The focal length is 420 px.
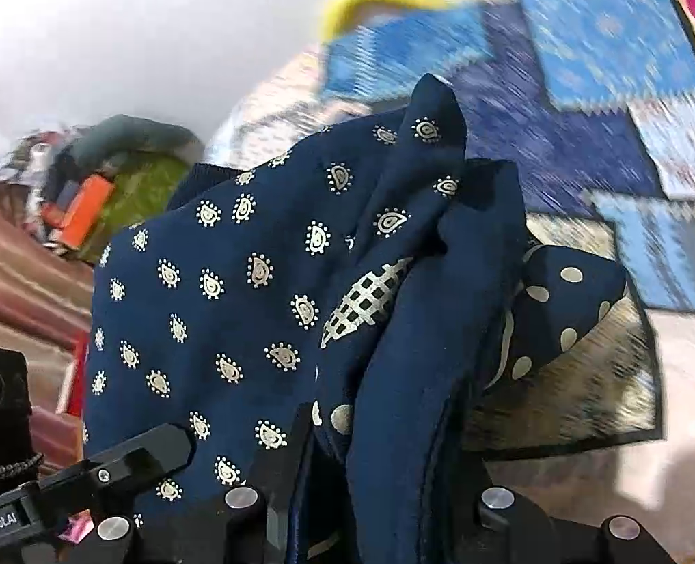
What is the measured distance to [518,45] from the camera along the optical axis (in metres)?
0.394

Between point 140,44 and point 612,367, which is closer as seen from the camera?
point 612,367

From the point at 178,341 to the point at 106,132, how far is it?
5.187 feet

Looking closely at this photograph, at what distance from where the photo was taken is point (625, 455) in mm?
135

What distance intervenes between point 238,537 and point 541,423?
14.8 centimetres

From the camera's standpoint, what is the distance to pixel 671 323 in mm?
158

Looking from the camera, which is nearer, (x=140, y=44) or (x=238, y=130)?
(x=238, y=130)

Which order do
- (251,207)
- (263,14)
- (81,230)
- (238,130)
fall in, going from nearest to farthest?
(251,207) → (238,130) → (263,14) → (81,230)

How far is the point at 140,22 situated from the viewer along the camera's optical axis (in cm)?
114.6

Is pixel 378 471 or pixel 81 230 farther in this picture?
pixel 81 230

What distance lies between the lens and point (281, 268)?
14.9 cm

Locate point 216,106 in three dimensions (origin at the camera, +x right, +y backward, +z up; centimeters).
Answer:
(-50.7, -148.2, 68.6)

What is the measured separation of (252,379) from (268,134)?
0.487 metres

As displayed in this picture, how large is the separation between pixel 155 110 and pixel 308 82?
1259 mm

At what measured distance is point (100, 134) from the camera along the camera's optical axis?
1334mm

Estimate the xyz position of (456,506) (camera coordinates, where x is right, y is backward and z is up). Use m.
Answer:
(0.021, -0.073, -0.044)

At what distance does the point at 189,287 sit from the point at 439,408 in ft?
0.350

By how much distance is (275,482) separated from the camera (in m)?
0.079

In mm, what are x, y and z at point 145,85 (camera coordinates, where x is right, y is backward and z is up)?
(-787, -1386, 778)

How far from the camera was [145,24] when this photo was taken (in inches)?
45.62

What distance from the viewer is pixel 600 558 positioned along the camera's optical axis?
0.182ft

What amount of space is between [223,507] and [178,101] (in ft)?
5.602

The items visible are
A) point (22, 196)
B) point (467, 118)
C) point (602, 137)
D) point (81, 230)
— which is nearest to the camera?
point (602, 137)
